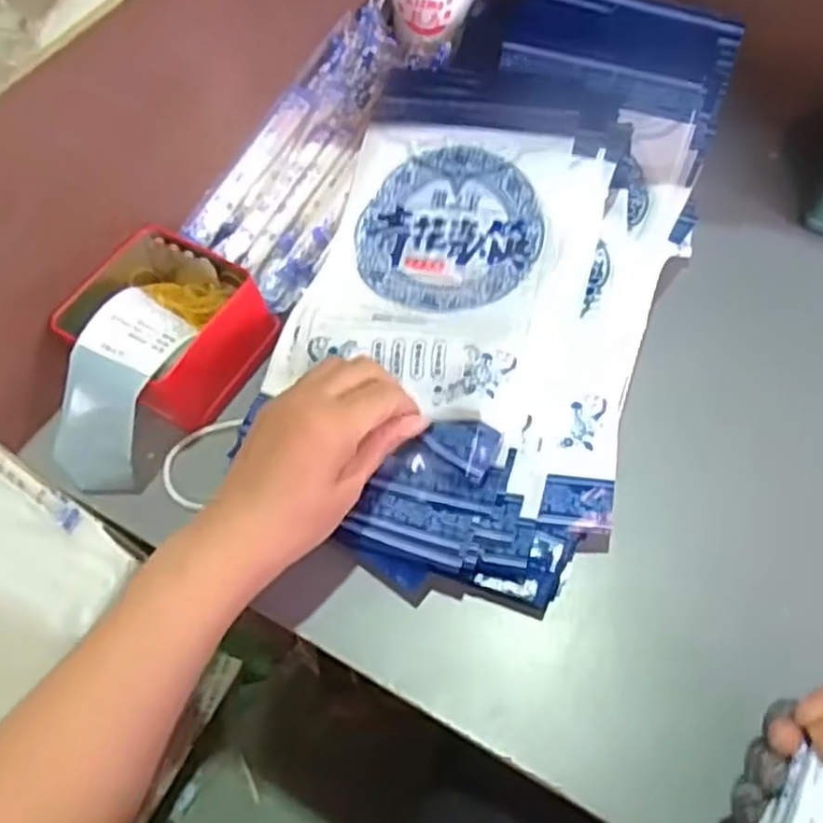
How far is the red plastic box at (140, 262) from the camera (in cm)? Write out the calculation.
Endpoints: (102, 264), (249, 379)
Real span: about 11.9 cm
Span in pixels = sqrt((249 - 102)^2 + (379 - 264)^2) = 187 px
Focal length: about 740 px
Depth = focal length * real span / span in pixels = 740 * 11.9 / 187 = 47.1 cm
